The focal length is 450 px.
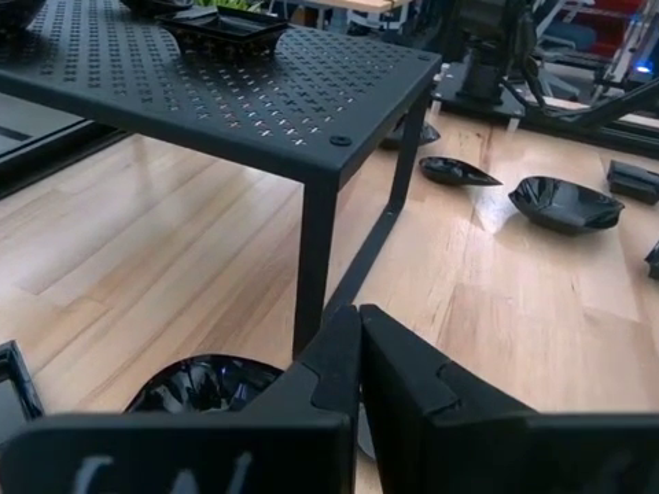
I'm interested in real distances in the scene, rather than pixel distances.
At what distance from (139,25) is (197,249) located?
0.561 ft

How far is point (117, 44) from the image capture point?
282 mm

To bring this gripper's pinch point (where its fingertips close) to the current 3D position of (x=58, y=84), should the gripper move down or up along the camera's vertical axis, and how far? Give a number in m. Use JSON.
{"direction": "up", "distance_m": 0.101}

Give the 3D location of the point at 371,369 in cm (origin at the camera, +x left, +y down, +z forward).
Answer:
(-0.8, 2.3, 8.5)

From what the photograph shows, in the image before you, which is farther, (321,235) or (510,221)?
(510,221)

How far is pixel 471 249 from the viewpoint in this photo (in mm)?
382

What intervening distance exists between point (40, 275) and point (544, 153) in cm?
55.5

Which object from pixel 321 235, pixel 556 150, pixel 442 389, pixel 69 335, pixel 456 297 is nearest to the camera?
pixel 442 389

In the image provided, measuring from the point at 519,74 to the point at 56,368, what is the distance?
26.30 inches

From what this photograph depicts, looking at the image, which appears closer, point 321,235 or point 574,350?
point 321,235

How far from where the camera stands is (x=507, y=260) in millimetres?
375

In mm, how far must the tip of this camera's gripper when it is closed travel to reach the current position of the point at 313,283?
103

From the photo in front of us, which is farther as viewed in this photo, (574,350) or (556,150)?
(556,150)

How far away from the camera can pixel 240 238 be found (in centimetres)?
36.2

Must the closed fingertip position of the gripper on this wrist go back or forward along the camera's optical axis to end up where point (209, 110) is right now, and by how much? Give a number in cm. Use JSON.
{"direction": "forward", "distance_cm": 10.0}

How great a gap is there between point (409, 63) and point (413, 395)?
289 millimetres

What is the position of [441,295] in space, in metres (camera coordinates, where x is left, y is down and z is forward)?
(-0.082, 0.036, 0.330)

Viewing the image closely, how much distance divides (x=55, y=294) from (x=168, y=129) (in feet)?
0.55

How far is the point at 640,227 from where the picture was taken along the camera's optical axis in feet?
1.46

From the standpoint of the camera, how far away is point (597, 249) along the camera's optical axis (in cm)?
40.3

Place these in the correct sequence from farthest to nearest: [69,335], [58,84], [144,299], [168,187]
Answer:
[168,187] → [144,299] → [69,335] → [58,84]

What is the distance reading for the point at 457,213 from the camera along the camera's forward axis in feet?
1.40

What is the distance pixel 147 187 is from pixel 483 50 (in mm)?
462

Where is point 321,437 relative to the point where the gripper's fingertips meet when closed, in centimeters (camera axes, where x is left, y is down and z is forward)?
(0.8, -0.6, -7.6)

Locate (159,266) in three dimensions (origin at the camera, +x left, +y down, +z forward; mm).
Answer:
(125, 15, 325)

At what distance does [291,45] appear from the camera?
12.39 inches

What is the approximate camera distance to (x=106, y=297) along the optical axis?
29.5 cm
